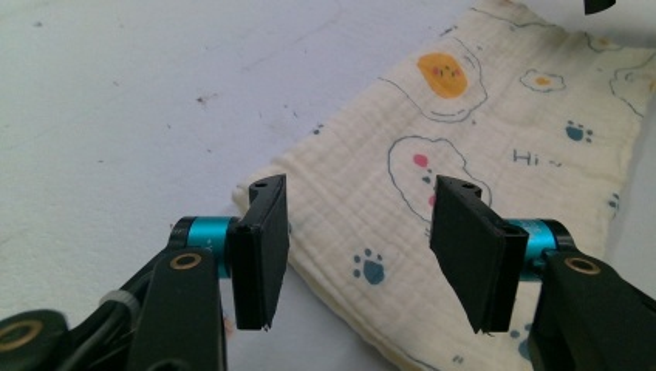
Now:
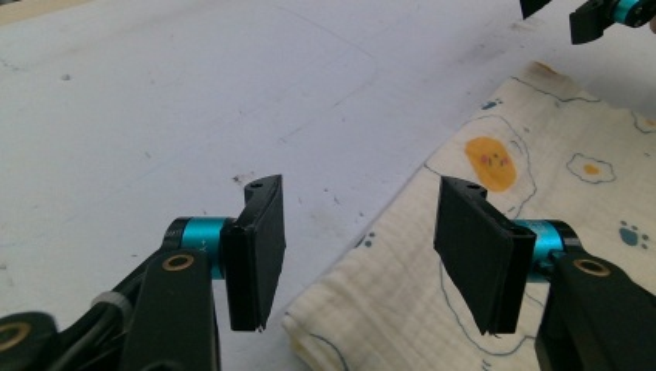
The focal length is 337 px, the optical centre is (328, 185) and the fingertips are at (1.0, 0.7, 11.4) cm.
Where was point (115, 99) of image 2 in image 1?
[85, 41]
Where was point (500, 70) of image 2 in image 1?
[459, 4]
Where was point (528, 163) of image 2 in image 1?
[480, 75]
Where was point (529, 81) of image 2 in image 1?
[486, 9]
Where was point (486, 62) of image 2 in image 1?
[448, 2]
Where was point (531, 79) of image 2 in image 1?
[487, 8]
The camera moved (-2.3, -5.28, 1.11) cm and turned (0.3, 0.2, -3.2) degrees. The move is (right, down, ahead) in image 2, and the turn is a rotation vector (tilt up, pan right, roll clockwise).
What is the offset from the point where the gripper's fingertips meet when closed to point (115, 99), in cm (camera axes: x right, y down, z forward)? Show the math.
Match in image 1: (85, 41)
Lens distortion: small
Corrected for the turn = (85, 41) rotated by (-0.3, -0.2, 3.2) degrees = (92, 29)
Shift in y = 29 − 99 = -70 px
Pixels from centre = 29 − 185 = -156 px
Depth = (focal length × move down − pixels from centre × move ahead) / shift = (337 × (-5.28) − (-156) × 1.11) / (-70) = (-1779.36 − (-173.16)) / (-70) = -1606.2 / (-70) = 22.9 cm
Right of the camera ≈ -14.6 cm
Down from the camera ≈ -5.9 cm
Offset = (right, down, depth) − fingertips = (-14.6, -5.9, 22.9) − (1.0, 0.7, 11.4) = (-15.6, -6.6, 11.5) cm
Would closing now pinch that exact spot? no
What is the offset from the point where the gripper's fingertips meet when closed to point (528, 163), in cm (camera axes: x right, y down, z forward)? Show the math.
Match in image 1: (480, 75)
Lens distortion: small
Corrected for the turn = (480, 75) rotated by (-0.3, -0.2, 3.2) degrees = (484, 86)
Shift in y = 86 − 163 = -77 px
Pixels from centre = 86 − 185 = -99 px
Depth = (focal length × move down − pixels from centre × move ahead) / shift = (337 × (-5.28) − (-99) × 1.11) / (-77) = (-1779.36 − (-109.89)) / (-77) = -1669.47 / (-77) = 21.7 cm
Right of the camera = (x − centre x) × depth / focal length = (528 − 328) × 21.7 / 337 = 12.9 cm
Down from the camera = (y − centre y) × depth / focal length = (163 − 185) × 21.7 / 337 = -1.4 cm
Offset = (right, down, depth) − fingertips = (12.9, -1.4, 21.7) − (1.0, 0.7, 11.4) = (11.9, -2.1, 10.3) cm
Would closing now pinch that exact spot? no
